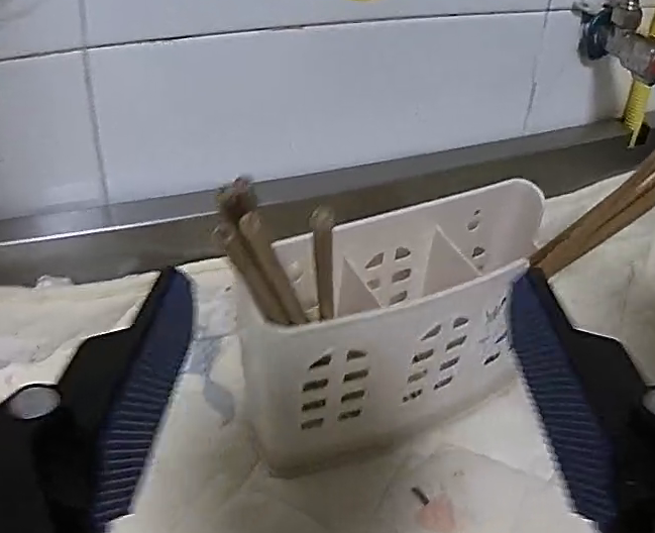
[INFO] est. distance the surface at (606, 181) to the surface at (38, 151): 0.47 meters
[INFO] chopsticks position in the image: (270, 267)
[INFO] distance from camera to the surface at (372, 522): 0.36 meters
